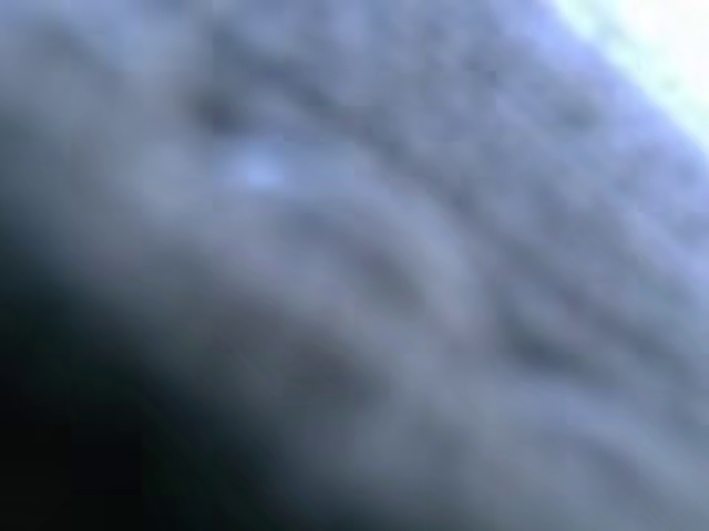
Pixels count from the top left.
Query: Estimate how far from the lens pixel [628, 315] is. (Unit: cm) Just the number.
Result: 9.7
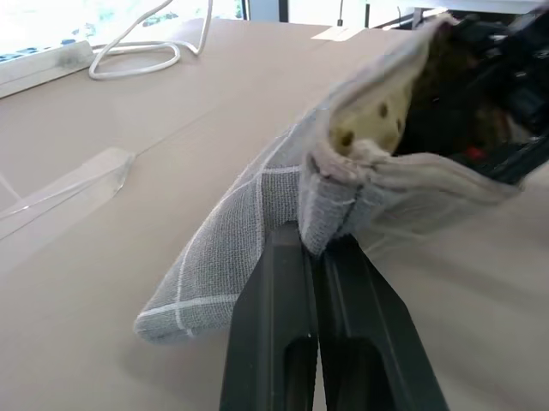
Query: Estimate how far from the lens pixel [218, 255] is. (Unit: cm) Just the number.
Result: 10.8
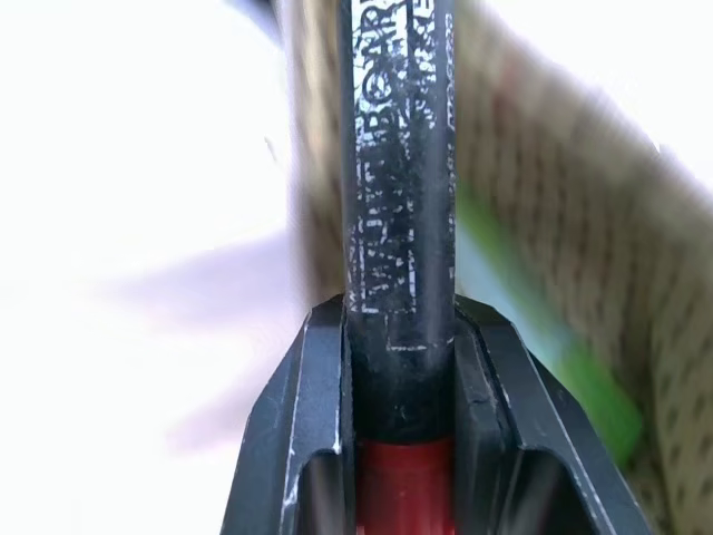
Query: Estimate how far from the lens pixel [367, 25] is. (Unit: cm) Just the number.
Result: 6.3
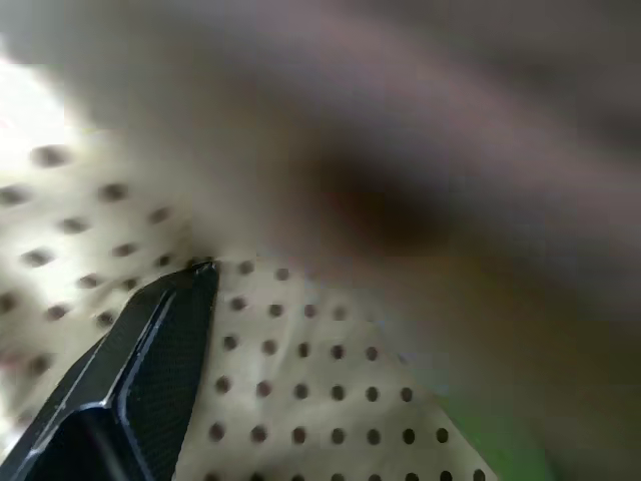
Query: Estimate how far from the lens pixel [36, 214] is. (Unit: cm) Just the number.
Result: 8.2
